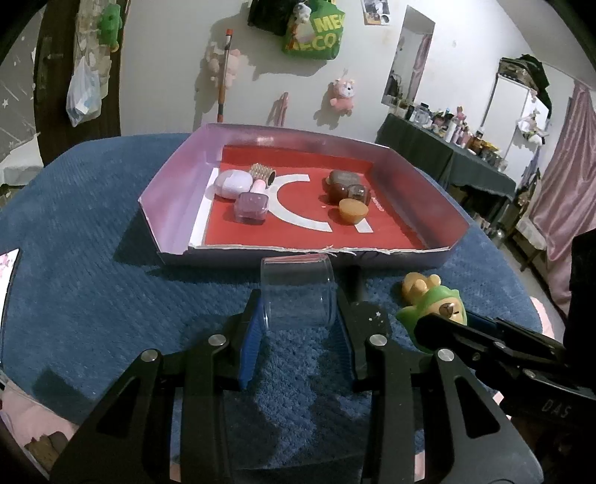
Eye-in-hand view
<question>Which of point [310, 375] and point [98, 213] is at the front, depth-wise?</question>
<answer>Point [310, 375]</answer>
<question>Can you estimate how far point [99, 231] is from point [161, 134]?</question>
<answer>33.3 cm</answer>
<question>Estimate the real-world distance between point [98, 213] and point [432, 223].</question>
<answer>43.1 cm</answer>
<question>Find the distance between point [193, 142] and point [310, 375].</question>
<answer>28.6 cm</answer>
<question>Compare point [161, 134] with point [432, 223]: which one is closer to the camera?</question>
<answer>Point [432, 223]</answer>
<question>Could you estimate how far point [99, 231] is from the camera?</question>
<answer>18.7 cm</answer>
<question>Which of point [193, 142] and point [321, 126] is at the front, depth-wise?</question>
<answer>Point [193, 142]</answer>
